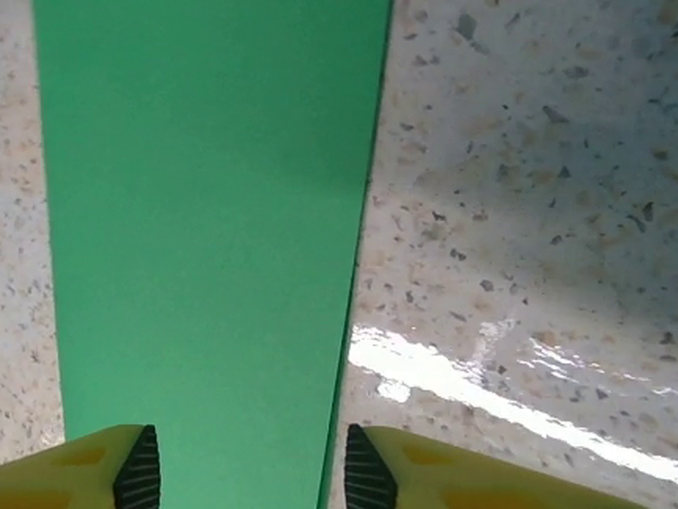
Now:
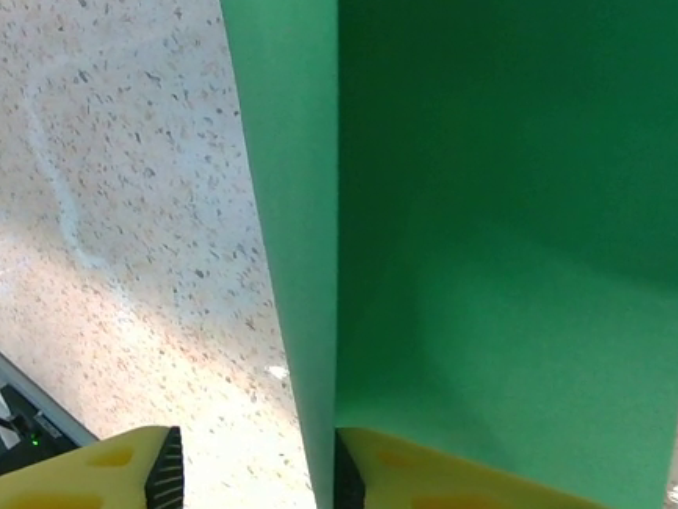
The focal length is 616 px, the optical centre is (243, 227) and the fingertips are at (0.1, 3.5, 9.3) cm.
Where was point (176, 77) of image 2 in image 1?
[0, 127]
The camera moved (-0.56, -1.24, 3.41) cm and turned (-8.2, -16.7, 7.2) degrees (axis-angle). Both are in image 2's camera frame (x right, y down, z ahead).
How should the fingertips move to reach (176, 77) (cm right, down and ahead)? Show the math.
In image 1: (0, 127)
Lens distortion: small, but the point shifts too little to triangulate reliably
Depth by eye ≈ 16.2 cm
Right of the camera = (x − centre x) × depth ÷ focal length = (176 − 243) × 16.2 ÷ 616 = -1.8 cm
Down from the camera = (y − centre y) × depth ÷ focal length = (77 − 227) × 16.2 ÷ 616 = -3.9 cm
From the fingertips = (right, down, depth) − fingertips = (-1.8, -3.9, 16.2) − (0.1, 3.5, 9.3) = (-1.9, -7.4, 6.9) cm
Between the fingers? no
